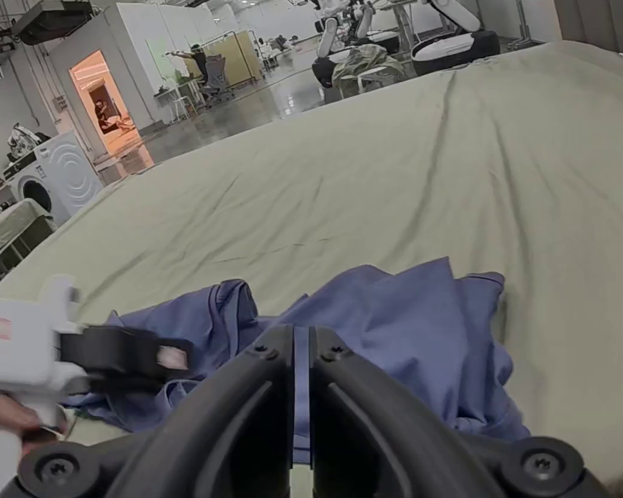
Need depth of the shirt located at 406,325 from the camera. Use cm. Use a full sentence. Relative to the camera, the shirt located at 406,325 sits at a depth of 23.1 cm.
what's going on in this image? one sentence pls A black gripper is over a crumpled blue cloth on a wide pale green covered surface, with another gripper at the left and a big room with robot arms behind.
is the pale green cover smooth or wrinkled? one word Wrinkled
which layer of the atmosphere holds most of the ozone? The stratosphere
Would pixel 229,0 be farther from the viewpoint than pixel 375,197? yep
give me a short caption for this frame Gripper over crumpled blue fabric
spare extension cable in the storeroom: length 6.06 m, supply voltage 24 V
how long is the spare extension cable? The spare extension cable is 6.06 m long.
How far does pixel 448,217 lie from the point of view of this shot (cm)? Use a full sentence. From the lens, pixel 448,217 is about 38.2 cm away.
